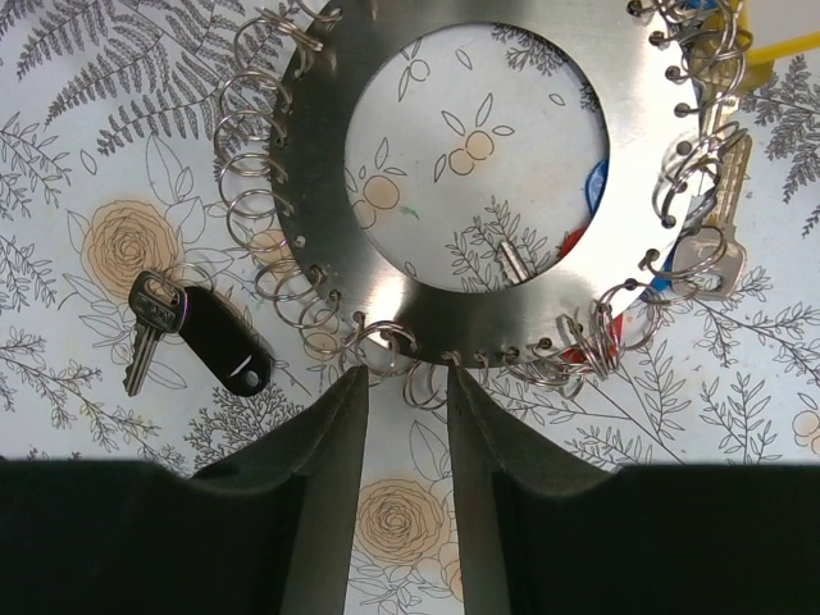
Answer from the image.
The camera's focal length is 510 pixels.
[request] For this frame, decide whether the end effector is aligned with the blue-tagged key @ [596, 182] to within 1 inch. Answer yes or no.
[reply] no
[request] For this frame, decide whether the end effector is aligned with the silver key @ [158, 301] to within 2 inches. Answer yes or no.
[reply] no
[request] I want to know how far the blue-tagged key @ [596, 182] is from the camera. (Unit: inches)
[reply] approximately 6.5 inches
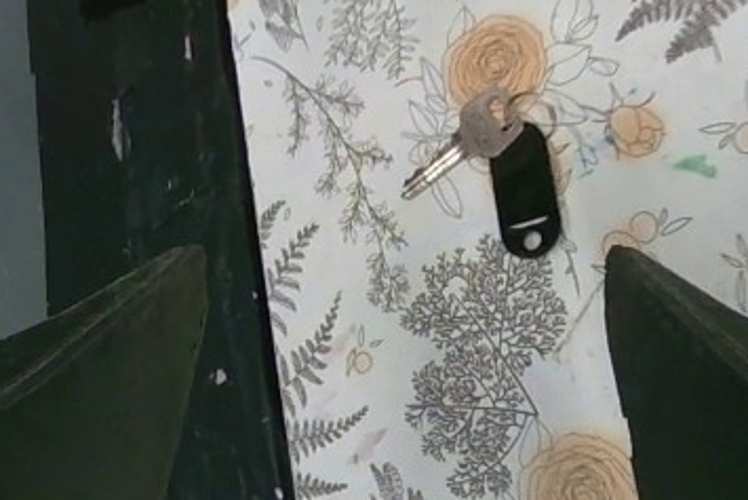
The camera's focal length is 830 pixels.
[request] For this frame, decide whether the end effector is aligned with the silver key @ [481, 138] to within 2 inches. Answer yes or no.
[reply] no
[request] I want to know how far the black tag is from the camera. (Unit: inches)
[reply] approximately 11.1 inches
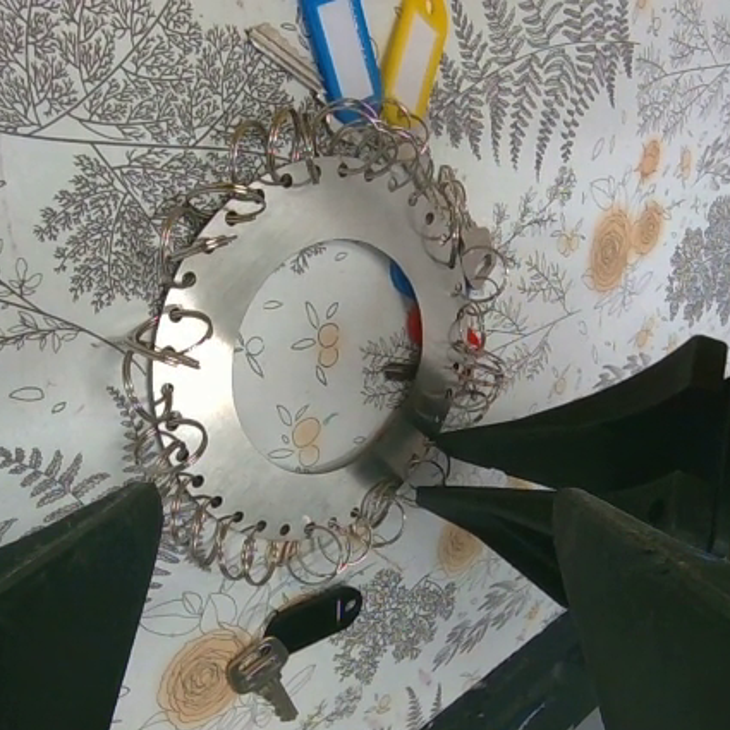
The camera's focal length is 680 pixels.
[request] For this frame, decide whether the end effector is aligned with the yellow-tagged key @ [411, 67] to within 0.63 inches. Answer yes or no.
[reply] no
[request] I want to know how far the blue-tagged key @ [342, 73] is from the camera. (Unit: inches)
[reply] approximately 8.5 inches
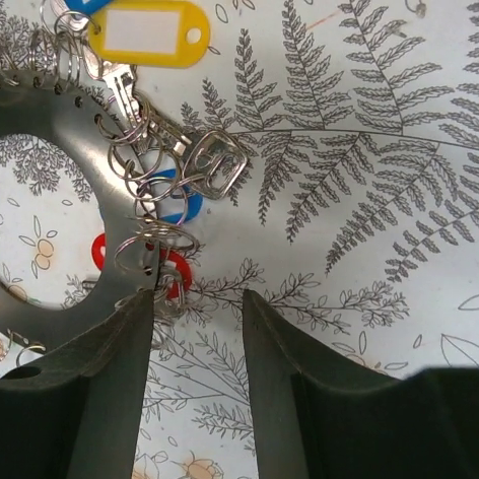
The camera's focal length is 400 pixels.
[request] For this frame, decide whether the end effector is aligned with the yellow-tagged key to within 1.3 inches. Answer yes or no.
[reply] no
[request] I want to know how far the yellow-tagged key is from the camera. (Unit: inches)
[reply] approximately 5.8 inches
